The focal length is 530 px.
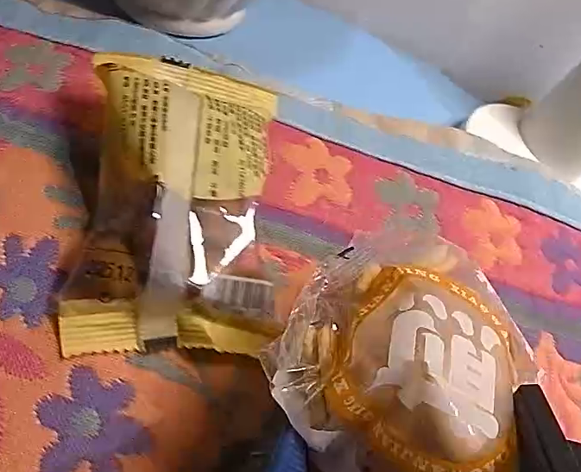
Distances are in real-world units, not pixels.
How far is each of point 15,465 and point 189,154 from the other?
90mm

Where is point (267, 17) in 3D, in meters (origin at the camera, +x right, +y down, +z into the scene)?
(-0.017, -0.123, 0.283)

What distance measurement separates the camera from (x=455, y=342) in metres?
0.097

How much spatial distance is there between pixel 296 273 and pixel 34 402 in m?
0.090

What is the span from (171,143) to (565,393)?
0.550 ft

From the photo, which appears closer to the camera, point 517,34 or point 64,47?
point 64,47

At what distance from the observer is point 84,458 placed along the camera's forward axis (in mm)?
113

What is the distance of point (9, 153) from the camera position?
0.494ft

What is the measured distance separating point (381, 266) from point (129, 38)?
14.2 cm

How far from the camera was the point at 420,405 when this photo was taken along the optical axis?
0.288ft

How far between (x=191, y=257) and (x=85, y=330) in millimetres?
34

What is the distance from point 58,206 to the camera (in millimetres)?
148

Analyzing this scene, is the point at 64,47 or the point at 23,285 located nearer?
the point at 23,285

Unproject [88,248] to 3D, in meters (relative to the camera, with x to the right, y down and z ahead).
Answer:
(-0.054, 0.003, 0.133)

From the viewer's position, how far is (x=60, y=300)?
0.421 ft

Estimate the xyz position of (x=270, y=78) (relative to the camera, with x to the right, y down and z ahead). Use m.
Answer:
(-0.011, -0.075, 0.247)

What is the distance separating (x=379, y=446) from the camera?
90 millimetres

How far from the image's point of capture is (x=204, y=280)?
13.3 centimetres

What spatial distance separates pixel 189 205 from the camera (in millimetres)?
134

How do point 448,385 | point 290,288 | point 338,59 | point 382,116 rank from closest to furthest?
1. point 448,385
2. point 290,288
3. point 382,116
4. point 338,59

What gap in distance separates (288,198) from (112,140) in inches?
2.64

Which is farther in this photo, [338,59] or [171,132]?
[338,59]

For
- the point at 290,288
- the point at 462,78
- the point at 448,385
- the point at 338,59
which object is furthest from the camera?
the point at 462,78
